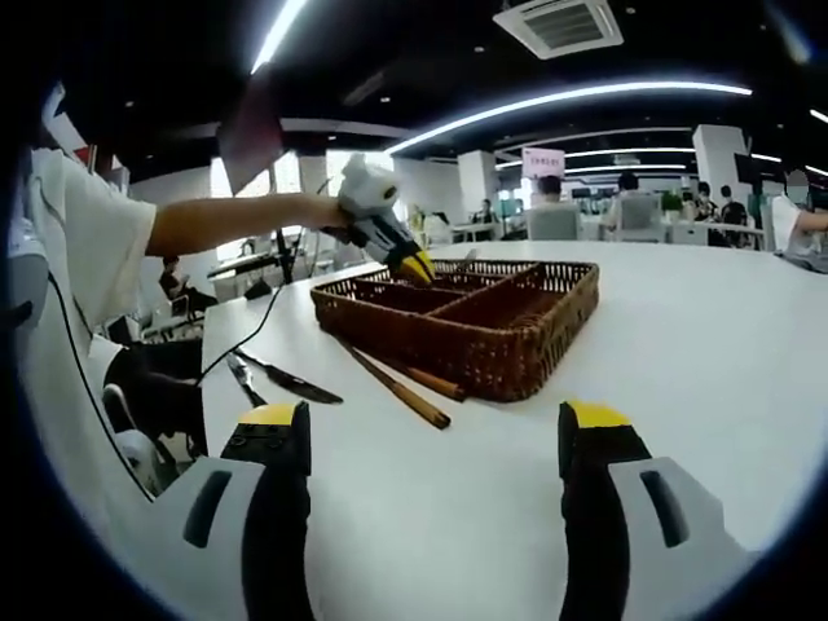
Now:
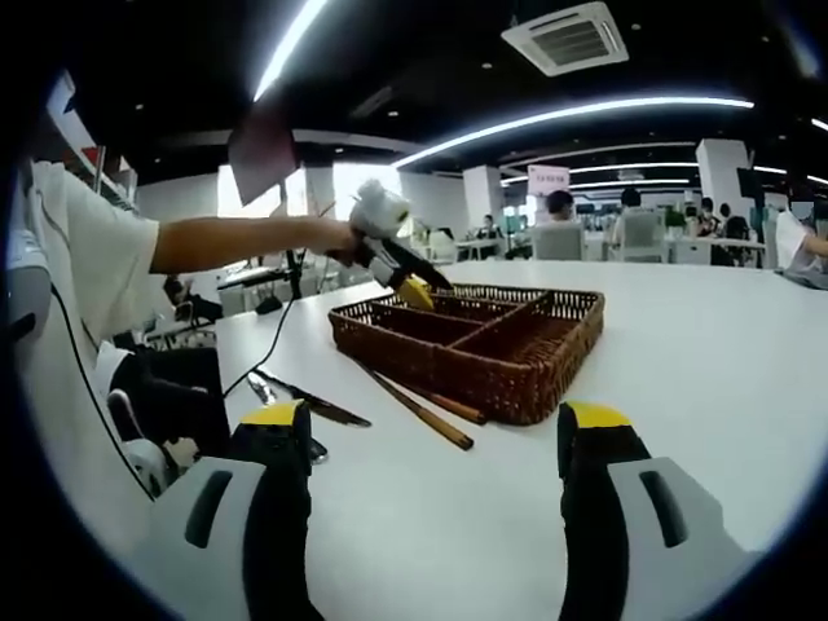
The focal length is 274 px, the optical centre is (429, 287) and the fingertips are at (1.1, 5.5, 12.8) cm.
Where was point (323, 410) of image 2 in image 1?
[297, 388]
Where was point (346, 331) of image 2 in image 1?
[328, 308]
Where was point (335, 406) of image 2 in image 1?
[309, 384]
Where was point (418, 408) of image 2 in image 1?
[392, 383]
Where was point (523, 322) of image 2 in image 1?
[510, 293]
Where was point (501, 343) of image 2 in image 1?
[485, 315]
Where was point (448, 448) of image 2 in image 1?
[423, 427]
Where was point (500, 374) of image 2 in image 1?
[480, 344]
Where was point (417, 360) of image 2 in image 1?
[395, 332]
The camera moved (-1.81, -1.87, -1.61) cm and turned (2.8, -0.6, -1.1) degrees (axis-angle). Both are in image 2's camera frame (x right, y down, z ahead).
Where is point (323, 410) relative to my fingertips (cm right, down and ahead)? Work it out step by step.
In image 1: (297, 388)
Lens distortion: too large to triangulate
Depth ≈ 22.8 cm
Right of the camera ≈ -10.1 cm
Down from the camera ≈ 11.8 cm
From the fingertips = (right, down, depth) - fingertips = (-10.1, 11.8, 22.8) - (1.1, 5.5, 12.8) = (-11.2, 6.3, 10.0) cm
Is that point where the fingertips would close? no
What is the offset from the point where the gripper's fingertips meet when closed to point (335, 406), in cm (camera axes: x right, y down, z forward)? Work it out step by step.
In image 1: (309, 384)
Lens distortion: too large to triangulate
Depth ≈ 23.3 cm
Right of the camera ≈ -8.9 cm
Down from the camera ≈ 11.5 cm
From the fingertips = (right, down, depth) - fingertips = (-8.9, 11.5, 23.3) - (1.1, 5.5, 12.8) = (-10.0, 6.0, 10.5) cm
Is that point where the fingertips would close? no
